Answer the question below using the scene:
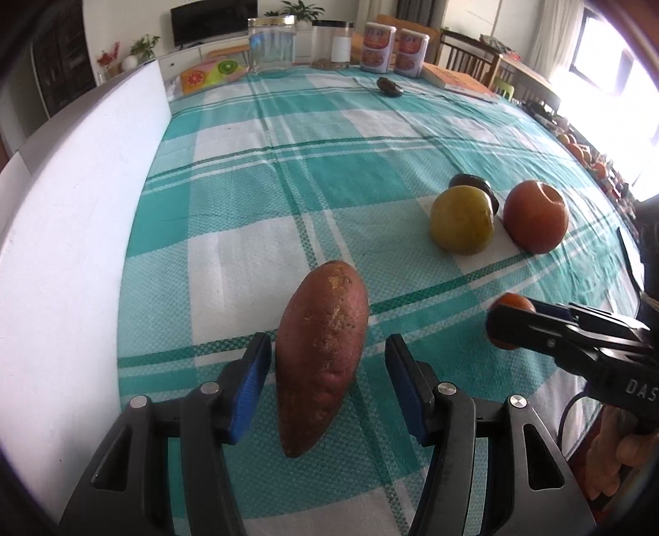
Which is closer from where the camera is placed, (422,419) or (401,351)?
(422,419)

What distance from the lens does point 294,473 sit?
9.5 centimetres

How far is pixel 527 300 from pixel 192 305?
7.84 inches

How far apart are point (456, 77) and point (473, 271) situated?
0.61 meters

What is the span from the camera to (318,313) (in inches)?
3.94

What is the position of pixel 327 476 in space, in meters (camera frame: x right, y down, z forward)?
(0.000, 0.099, 0.095)

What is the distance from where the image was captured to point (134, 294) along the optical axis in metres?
0.13

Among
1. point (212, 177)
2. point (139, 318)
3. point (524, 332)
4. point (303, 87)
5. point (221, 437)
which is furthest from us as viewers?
point (303, 87)

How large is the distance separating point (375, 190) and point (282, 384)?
0.16m

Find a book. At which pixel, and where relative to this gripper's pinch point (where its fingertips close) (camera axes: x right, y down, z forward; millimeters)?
(461, 80), offset (341, -518, 302)

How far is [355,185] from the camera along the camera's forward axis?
0.647ft

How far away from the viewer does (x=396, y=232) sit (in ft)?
0.57

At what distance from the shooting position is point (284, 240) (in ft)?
0.54

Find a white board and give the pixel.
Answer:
(78, 231)

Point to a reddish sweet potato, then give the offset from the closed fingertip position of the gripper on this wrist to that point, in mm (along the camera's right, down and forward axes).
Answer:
[319, 354], offset (-2, -4, -37)

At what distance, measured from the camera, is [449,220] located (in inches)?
5.76

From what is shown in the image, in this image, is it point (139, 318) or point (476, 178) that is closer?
point (139, 318)

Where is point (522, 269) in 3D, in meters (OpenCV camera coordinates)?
(0.164, -0.003, 0.166)

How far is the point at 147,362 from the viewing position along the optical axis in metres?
0.11

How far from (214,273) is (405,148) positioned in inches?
8.71
